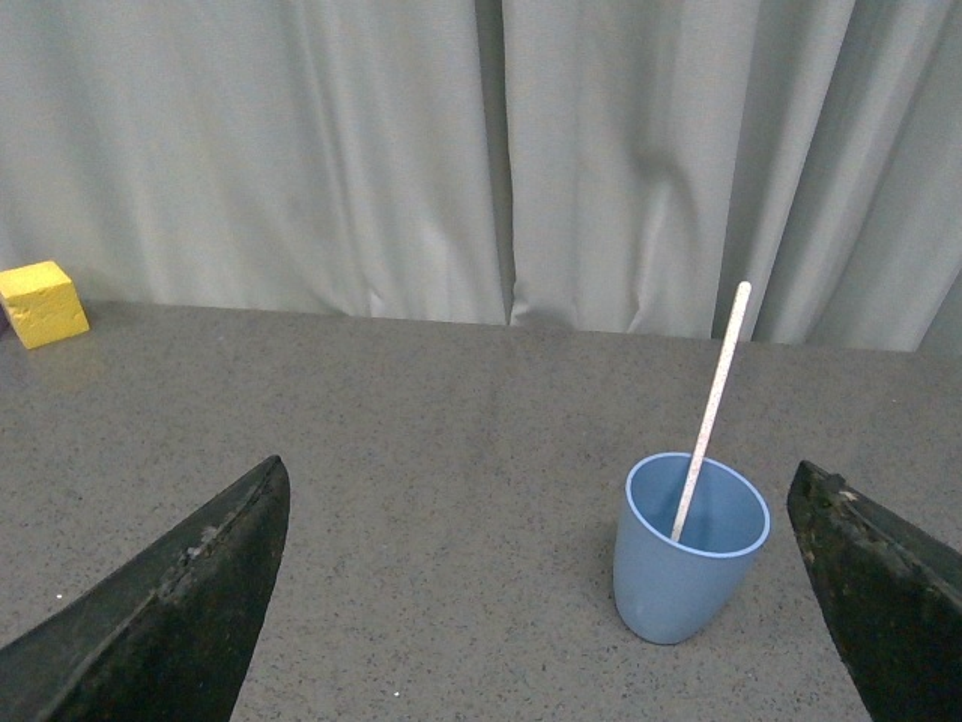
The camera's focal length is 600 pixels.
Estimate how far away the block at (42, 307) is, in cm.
63.0
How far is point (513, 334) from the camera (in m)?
0.69
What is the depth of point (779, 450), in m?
0.55
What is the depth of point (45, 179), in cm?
60.4
